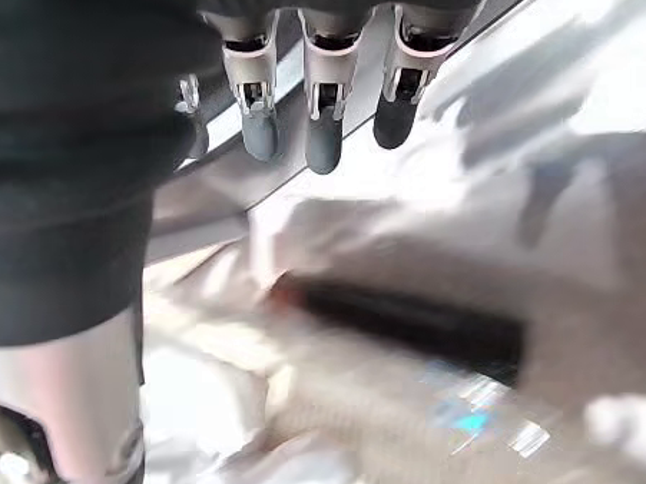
> Depth of the point at 576,108 from the viewer? (in mm) Just the number.
475
> depth of the point at 143,411
(in mm) Just the number.
214
> Please tell me the depth of the point at 145,232 as seen from the camera. (in mm) Just the number.
70
> Could you work out the distance between the point at 576,212 and the point at 576,108? (in mm) Just the number.
100
> Distance between the point at 281,251 and the point at 145,232 please
(in mm) Just the number.
644
> Say how far the point at 288,194 is from the point at 143,411. (in mm) Just the number.
496
> depth check: the point at 288,194 vs the point at 567,314, which is farther
point at 288,194
